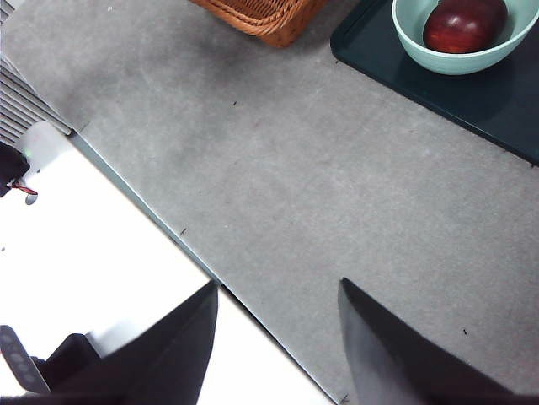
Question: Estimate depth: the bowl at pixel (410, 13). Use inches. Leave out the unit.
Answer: 14.5

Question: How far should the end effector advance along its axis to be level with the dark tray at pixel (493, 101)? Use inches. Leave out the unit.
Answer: 9.8

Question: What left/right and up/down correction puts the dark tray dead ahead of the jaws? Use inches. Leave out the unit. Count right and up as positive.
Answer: (7.7, 1.2)

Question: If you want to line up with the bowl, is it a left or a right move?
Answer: right

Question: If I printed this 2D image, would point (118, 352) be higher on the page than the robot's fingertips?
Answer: no

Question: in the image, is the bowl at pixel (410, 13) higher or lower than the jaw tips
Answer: higher

